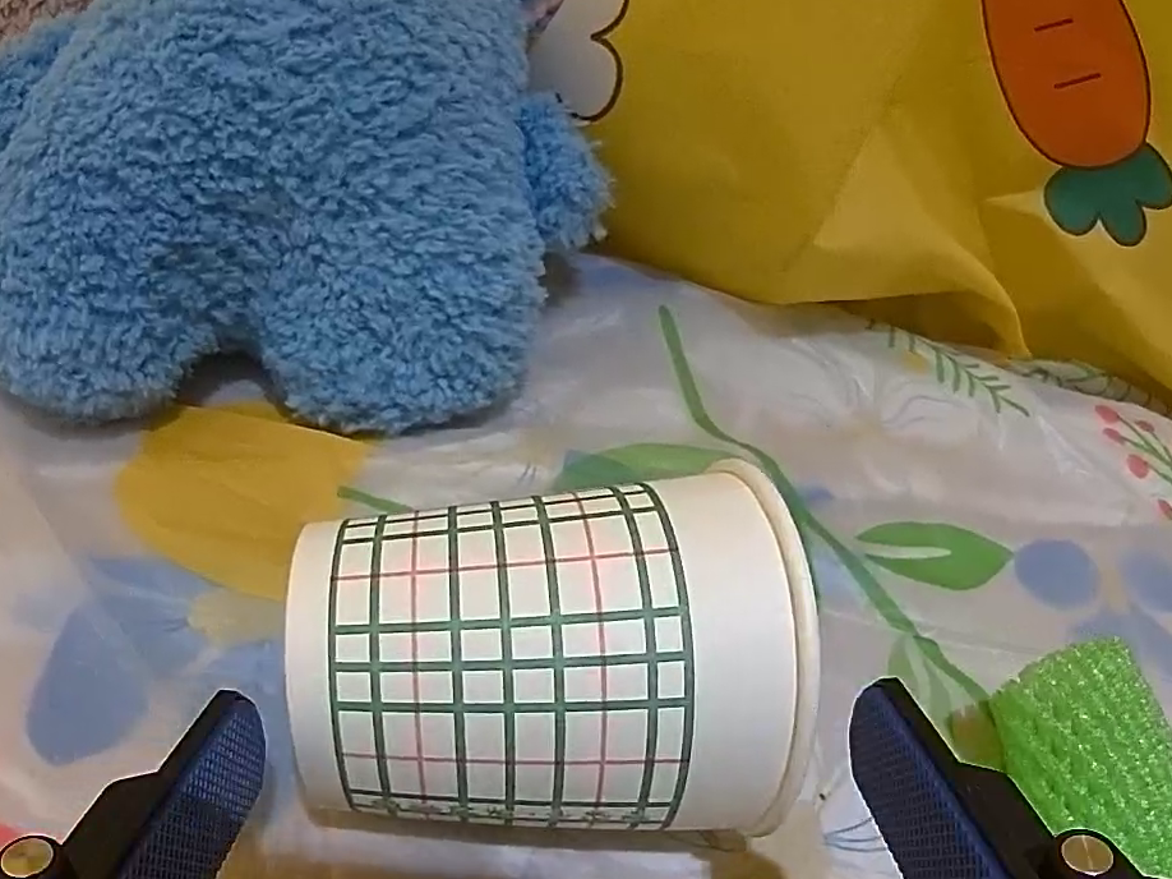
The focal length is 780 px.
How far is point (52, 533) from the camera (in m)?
0.16
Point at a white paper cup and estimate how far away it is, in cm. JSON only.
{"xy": [599, 658], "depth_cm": 10.8}
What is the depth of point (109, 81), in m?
0.15
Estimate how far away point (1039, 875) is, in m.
0.07
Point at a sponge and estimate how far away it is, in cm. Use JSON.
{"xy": [1094, 756], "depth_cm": 13.7}
